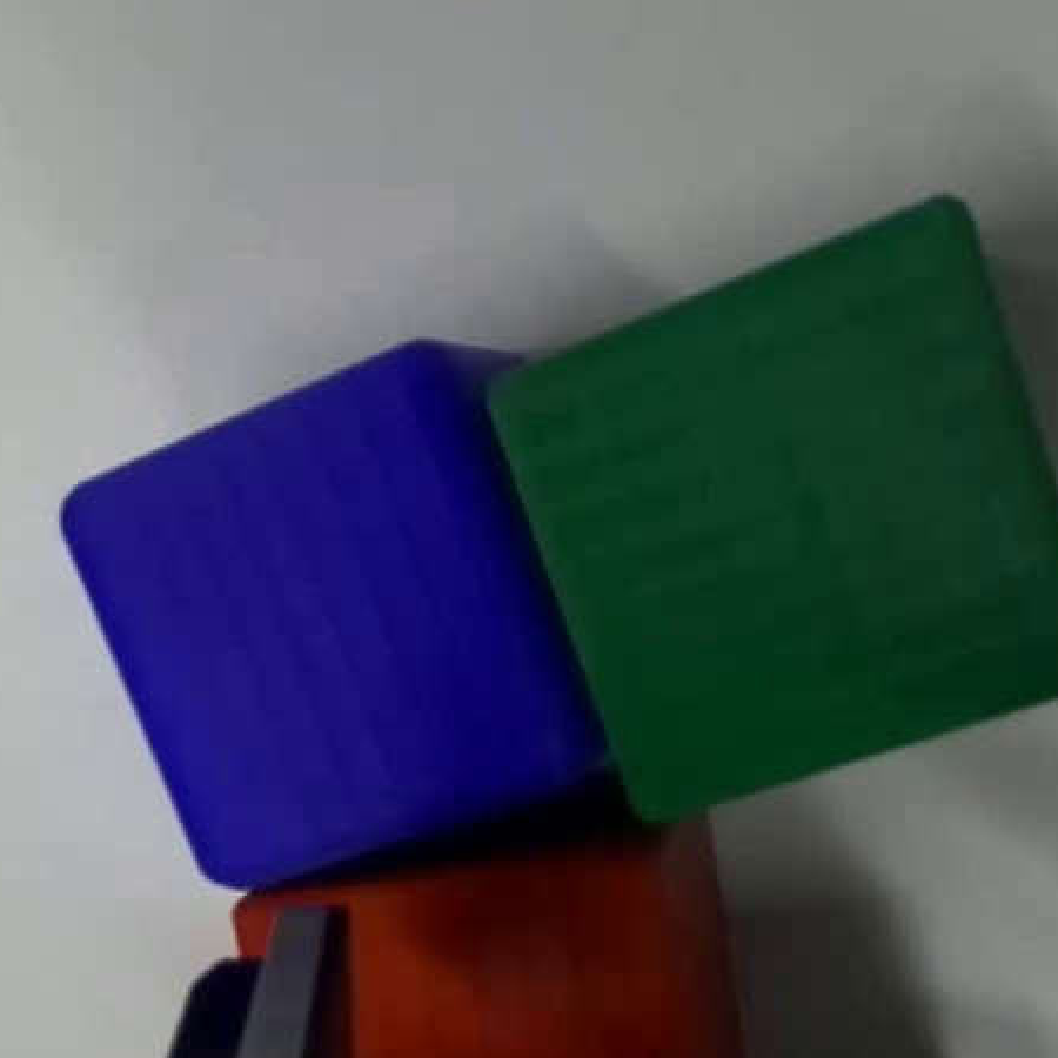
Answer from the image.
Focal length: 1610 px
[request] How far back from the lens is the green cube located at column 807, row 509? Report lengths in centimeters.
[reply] About 16.0 cm.
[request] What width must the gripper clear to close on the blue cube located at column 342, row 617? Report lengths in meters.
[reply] About 0.049 m.
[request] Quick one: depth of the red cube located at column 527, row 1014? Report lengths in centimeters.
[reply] About 17.8 cm.
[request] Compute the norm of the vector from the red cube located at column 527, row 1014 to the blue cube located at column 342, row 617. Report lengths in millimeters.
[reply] About 48 mm.
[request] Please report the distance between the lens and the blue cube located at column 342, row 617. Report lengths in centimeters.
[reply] About 17.4 cm.
